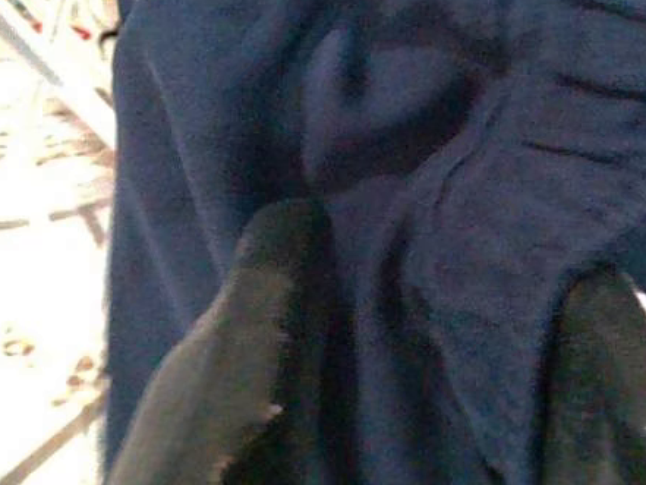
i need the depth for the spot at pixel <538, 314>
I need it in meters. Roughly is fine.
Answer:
0.07
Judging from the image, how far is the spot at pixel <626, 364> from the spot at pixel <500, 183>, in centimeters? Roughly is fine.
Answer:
4
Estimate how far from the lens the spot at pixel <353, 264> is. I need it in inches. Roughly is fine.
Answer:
4
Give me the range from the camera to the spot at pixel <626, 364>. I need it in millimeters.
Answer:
62
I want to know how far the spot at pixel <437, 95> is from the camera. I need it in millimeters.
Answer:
96
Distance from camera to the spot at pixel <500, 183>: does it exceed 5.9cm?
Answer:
Yes.
